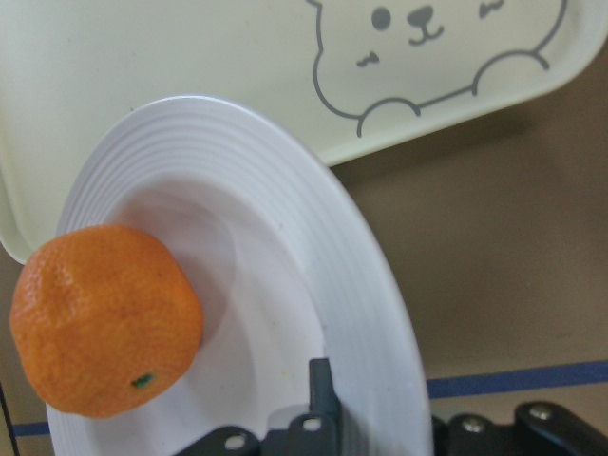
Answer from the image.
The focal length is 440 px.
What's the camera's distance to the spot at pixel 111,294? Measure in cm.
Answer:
16
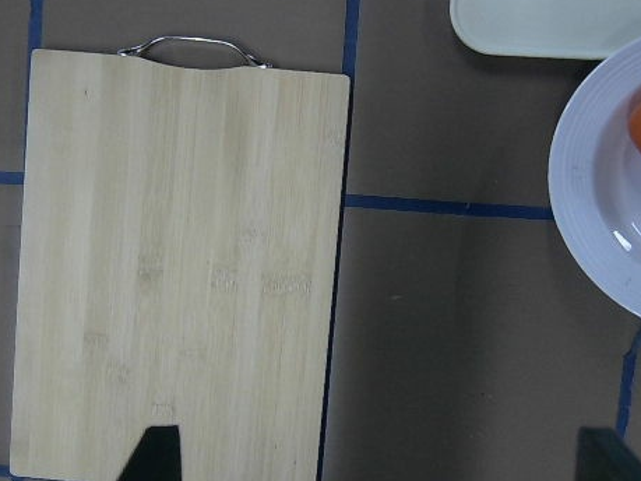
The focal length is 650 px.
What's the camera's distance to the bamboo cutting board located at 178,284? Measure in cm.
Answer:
50
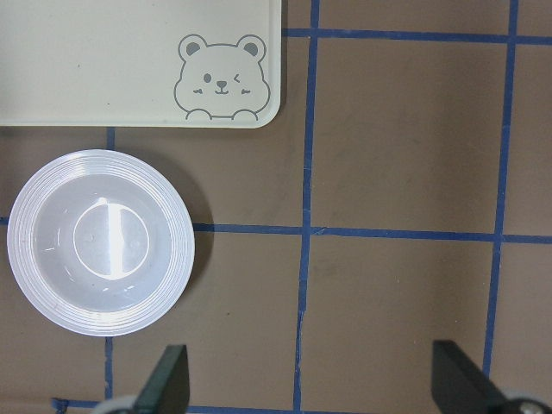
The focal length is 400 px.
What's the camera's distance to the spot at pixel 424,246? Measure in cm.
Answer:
50
